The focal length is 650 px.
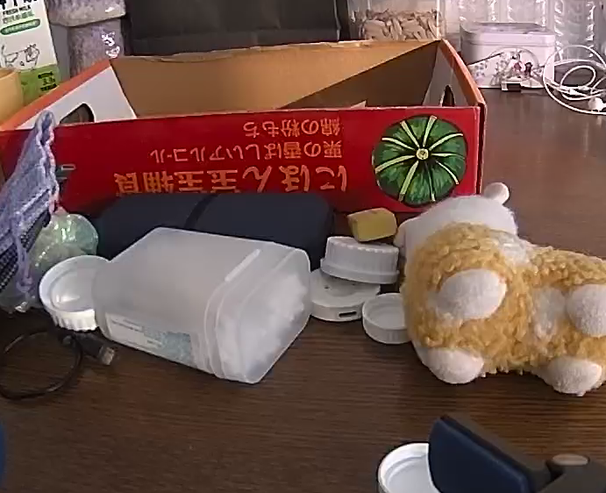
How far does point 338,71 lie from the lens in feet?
1.949

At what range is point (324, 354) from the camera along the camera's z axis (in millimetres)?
294

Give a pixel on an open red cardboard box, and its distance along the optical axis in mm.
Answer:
(245, 167), 408 mm

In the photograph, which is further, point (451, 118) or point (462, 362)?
point (451, 118)

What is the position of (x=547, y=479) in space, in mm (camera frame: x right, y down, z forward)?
(38, 35, 90)

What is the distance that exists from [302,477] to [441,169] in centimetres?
22.9

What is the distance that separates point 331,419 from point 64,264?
6.24 inches

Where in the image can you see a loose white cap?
(411, 483)

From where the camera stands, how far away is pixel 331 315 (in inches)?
12.32

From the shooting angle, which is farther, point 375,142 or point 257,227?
point 375,142

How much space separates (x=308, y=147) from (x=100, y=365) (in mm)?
184

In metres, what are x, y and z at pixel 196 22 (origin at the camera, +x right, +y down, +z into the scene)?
(-0.123, -0.269, 0.743)

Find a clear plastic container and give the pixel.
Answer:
[201,303]

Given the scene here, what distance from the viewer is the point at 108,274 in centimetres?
29.3

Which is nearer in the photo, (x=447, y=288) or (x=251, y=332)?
(x=447, y=288)

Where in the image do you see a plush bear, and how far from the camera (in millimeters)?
(516,299), 242 millimeters

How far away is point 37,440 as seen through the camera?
248 millimetres

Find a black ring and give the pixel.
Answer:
[39,365]

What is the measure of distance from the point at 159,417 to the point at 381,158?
0.214 metres

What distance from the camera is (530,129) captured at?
0.557 m

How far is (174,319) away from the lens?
0.269 metres

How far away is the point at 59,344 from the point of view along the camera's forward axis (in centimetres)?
30.8

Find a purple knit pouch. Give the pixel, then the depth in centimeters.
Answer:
(21, 211), 28.7 centimeters
